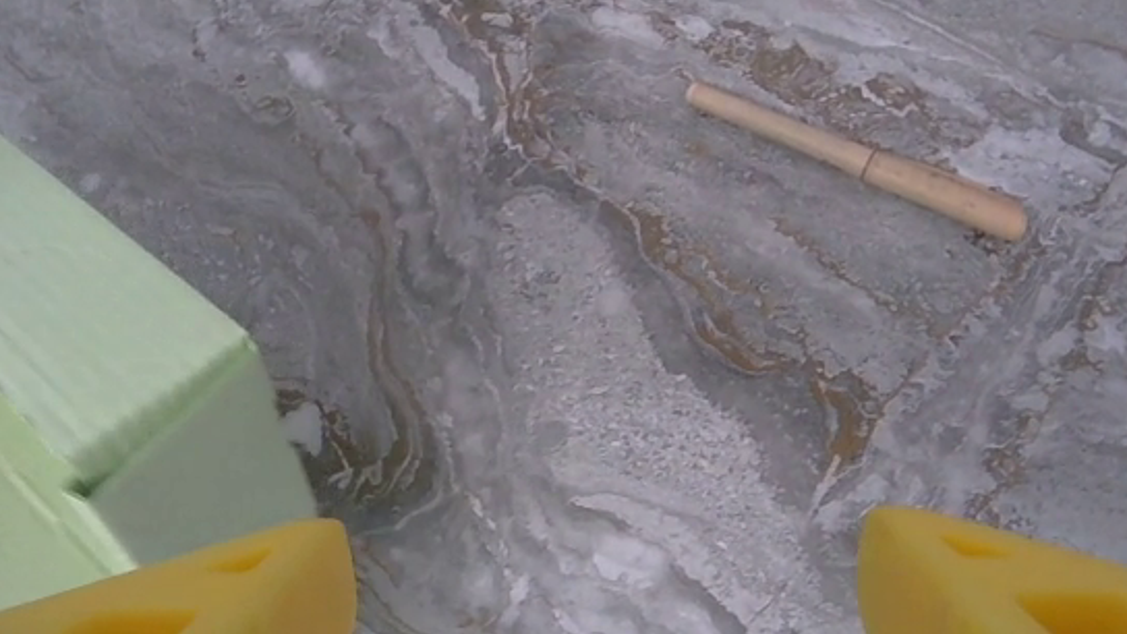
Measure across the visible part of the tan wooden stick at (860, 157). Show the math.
True size ≈ 13.7 cm
Edge pixels: (689, 86), (1026, 226)
Size in the image = √((1026 − 689)² + (226 − 86)²) = 365 px
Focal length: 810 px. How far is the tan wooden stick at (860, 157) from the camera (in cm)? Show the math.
Depth = focal length × true size ÷ size in the image = 810 × 13.7 ÷ 365 = 30.4 cm
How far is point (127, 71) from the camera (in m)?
0.414
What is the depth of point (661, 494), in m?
0.273
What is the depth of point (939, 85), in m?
0.327
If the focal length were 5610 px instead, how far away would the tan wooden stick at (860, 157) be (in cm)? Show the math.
Depth = focal length × true size ÷ size in the image = 5610 × 13.7 ÷ 365 = 210.6 cm
